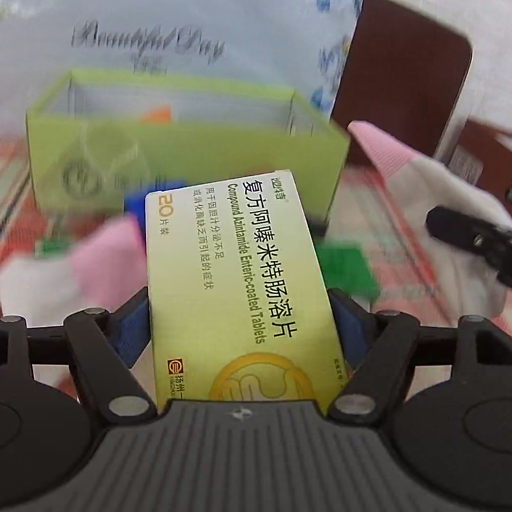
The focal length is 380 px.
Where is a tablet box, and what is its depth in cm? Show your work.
Position in the image: (241, 285)
Edges: (149, 302), (325, 289)
Size in the image = sqrt((325 - 149)^2 + (302 - 289)^2) = 176 px
Actual size ≈ 6.3 cm
Depth = focal length * actual size / size in the image = 380 * 6.3 / 176 = 13.6 cm
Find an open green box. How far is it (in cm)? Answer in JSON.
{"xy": [190, 156], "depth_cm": 30.9}
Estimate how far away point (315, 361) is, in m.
0.114
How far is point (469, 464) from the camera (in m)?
0.039
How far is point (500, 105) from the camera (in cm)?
56.1
